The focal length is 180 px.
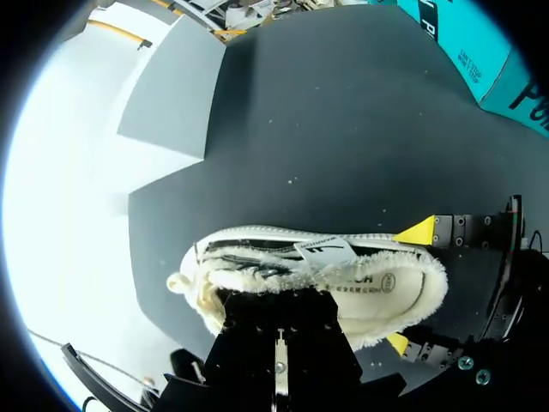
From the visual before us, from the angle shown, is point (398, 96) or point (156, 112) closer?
point (398, 96)

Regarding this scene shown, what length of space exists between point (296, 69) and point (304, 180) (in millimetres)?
158

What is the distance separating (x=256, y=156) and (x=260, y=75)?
0.133 meters

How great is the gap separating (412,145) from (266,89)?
7.47 inches

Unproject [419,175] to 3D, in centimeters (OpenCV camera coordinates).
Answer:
(12.9, -3.3, 12.8)

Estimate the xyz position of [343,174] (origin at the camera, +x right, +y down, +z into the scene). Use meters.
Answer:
(0.060, -0.034, 0.161)

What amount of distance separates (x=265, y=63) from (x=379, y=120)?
7.57 inches

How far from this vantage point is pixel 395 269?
11.6 cm

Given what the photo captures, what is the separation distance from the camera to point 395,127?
5.39 inches

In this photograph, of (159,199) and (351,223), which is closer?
(351,223)

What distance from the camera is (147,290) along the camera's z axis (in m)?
0.341

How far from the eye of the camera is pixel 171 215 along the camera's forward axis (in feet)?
0.912

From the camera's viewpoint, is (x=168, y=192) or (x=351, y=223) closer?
(x=351, y=223)

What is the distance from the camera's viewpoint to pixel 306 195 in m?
0.177

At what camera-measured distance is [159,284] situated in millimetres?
307

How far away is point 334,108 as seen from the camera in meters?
0.165

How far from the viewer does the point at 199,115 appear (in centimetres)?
22.9
